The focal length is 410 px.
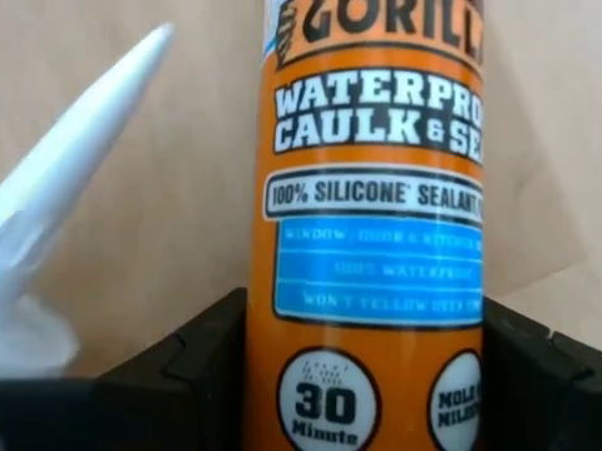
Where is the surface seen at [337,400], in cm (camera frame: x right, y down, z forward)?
(0.6, 2.9, 6.6)

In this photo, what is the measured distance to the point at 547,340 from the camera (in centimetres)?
6.9

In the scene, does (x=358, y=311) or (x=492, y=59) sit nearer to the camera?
(x=358, y=311)

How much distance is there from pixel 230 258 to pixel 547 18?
0.12 m

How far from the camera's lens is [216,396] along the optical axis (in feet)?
0.22

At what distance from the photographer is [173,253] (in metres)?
0.10

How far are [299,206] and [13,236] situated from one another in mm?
52

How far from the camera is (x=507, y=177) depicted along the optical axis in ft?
0.38

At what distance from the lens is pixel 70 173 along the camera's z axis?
7.9 cm

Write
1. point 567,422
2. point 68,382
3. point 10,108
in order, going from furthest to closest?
point 10,108 > point 567,422 > point 68,382

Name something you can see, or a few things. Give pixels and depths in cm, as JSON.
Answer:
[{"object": "orange sealant tube", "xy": [375, 188], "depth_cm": 6.8}]

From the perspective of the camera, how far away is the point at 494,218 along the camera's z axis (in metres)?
0.11

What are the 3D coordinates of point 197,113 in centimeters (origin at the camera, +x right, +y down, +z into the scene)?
(-2.7, -2.9, 10.6)

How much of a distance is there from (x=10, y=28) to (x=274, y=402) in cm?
11.1

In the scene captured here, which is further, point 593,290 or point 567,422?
point 593,290

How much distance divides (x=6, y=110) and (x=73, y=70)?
1.9 cm

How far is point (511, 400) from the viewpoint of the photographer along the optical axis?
0.07 meters

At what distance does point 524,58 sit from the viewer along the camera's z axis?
119 millimetres
